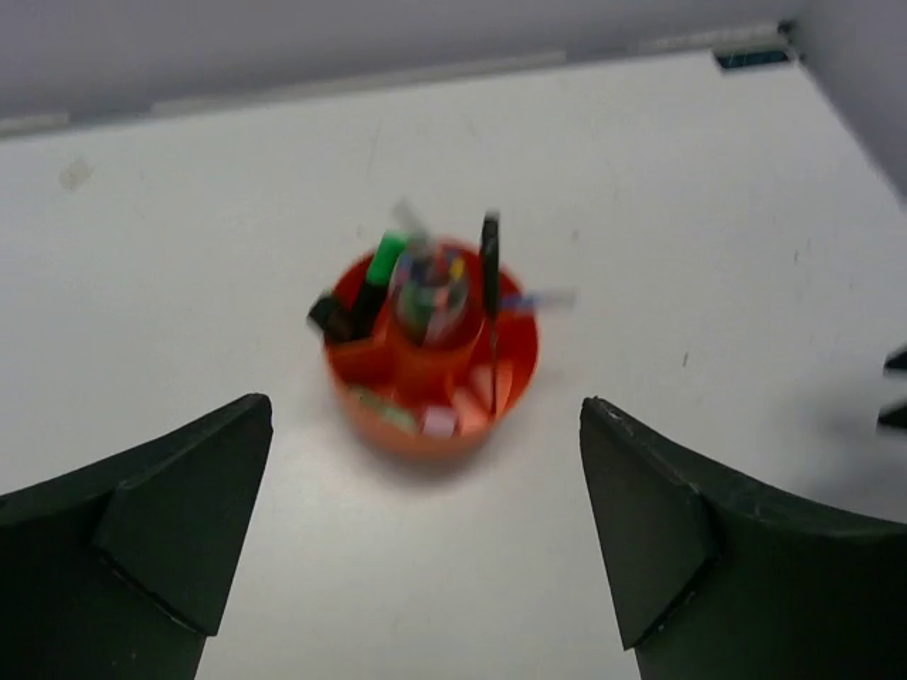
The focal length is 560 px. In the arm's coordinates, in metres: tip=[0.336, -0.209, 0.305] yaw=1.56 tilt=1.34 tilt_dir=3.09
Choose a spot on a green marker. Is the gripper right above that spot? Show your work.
Green marker: at (386, 261)
Where the gripper would land: (381, 538)
Gap right in the image ≈ -0.009 m
Gap up in the image ≈ 0.168 m
Image right, in the arm's axes = (cos(yaw), sin(yaw)) = (cos(1.56), sin(1.56)) = (0.011, 1.000)
Image up, in the arm's axes = (-sin(yaw), cos(yaw)) = (-1.000, 0.011)
Move = gap right × image right + gap up × image up = -0.009 × (0.011, 1.000) + 0.168 × (-1.000, 0.011) = (-0.168, -0.007) m
Goal = tip + move = (0.336, -0.209) + (-0.168, -0.007) = (0.168, -0.216) m
Distance to move = √((-0.168)² + (-0.007)²) = 0.168 m
Lined up (within 0.02 m)? 0.168 ≥ 0.02, so no
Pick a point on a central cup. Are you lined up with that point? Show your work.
Central cup: at (432, 291)
Where the gripper would land: (381, 538)
Gap right in the image ≈ 0.021 m
Gap up in the image ≈ 0.132 m
Image right, in the arm's axes = (cos(yaw), sin(yaw)) = (cos(1.56), sin(1.56)) = (0.011, 1.000)
Image up, in the arm's axes = (-sin(yaw), cos(yaw)) = (-1.000, 0.011)
Move = gap right × image right + gap up × image up = 0.021 × (0.011, 1.000) + 0.132 × (-1.000, 0.011) = (-0.132, 0.022) m
Goal = tip + move = (0.336, -0.209) + (-0.132, 0.022) = (0.204, -0.187) m
Distance to move = √((-0.132)² + 0.022²) = 0.134 m
Lined up (within 0.02 m)? 0.134 ≥ 0.02, so no
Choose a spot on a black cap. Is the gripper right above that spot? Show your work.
Black cap: at (333, 316)
Where the gripper would land: (381, 538)
Gap right in the image ≈ -0.040 m
Gap up in the image ≈ 0.125 m
Image right, in the arm's axes = (cos(yaw), sin(yaw)) = (cos(1.56), sin(1.56)) = (0.011, 1.000)
Image up, in the arm's axes = (-sin(yaw), cos(yaw)) = (-1.000, 0.011)
Move = gap right × image right + gap up × image up = -0.040 × (0.011, 1.000) + 0.125 × (-1.000, 0.011) = (-0.125, -0.039) m
Goal = tip + move = (0.336, -0.209) + (-0.125, -0.039) = (0.211, -0.248) m
Distance to move = √((-0.125)² + (-0.039)²) = 0.131 m
Lined up (within 0.02 m)? 0.131 ≥ 0.02, so no
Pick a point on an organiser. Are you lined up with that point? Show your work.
Organiser: at (513, 390)
Where the gripper would land: (381, 538)
Gap right in the image ≈ 0.090 m
Gap up in the image ≈ 0.098 m
Image right, in the arm's axes = (cos(yaw), sin(yaw)) = (cos(1.56), sin(1.56)) = (0.011, 1.000)
Image up, in the arm's axes = (-sin(yaw), cos(yaw)) = (-1.000, 0.011)
Move = gap right × image right + gap up × image up = 0.090 × (0.011, 1.000) + 0.098 × (-1.000, 0.011) = (-0.097, 0.091) m
Goal = tip + move = (0.336, -0.209) + (-0.097, 0.091) = (0.239, -0.118) m
Distance to move = √((-0.097)² + 0.091²) = 0.133 m
Lined up (within 0.02 m)? 0.133 ≥ 0.02, so no
